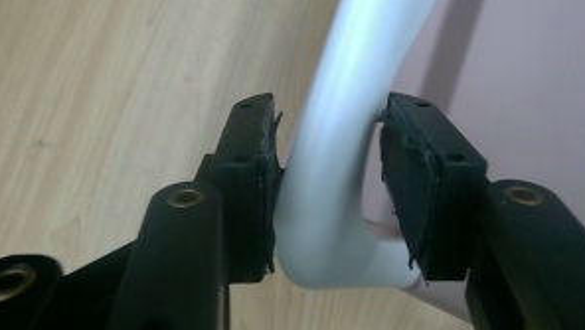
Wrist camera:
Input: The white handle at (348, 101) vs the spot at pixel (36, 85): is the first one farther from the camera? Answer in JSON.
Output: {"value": false}
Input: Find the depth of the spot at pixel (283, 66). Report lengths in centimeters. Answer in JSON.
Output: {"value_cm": 35.3}
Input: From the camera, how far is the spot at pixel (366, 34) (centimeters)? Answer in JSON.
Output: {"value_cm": 10.1}
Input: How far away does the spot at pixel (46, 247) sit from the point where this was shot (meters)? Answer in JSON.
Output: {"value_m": 0.366}
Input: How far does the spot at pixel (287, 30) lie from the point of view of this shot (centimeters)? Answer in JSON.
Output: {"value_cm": 35.4}
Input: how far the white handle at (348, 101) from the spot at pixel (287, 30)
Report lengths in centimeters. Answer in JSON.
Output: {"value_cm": 26.9}
